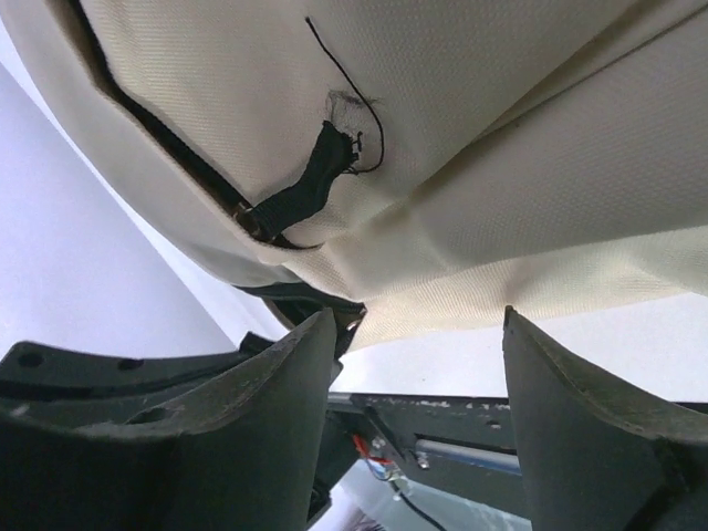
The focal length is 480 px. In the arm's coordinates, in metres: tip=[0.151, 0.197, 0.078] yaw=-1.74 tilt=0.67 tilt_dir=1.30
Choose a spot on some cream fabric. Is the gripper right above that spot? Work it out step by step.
Cream fabric: at (707, 205)
Spot straight below the gripper: (457, 279)
Gap right in the image ≈ 0.056 m
Gap up in the image ≈ 0.047 m
Image right, in the arm's axes = (cos(yaw), sin(yaw)) = (cos(-1.74), sin(-1.74)) = (-0.168, -0.986)
Image up, in the arm's axes = (-sin(yaw), cos(yaw)) = (0.986, -0.168)
Move = gap right × image right + gap up × image up = 0.056 × (-0.168, -0.986) + 0.047 × (0.986, -0.168) = (0.037, -0.063) m
New position = tip + move = (0.151, 0.197) + (0.037, -0.063) = (0.188, 0.134) m
Distance to move = √(0.037² + (-0.063)²) = 0.073 m
Lined up (within 0.02 m)? 0.073 ≥ 0.02, so no
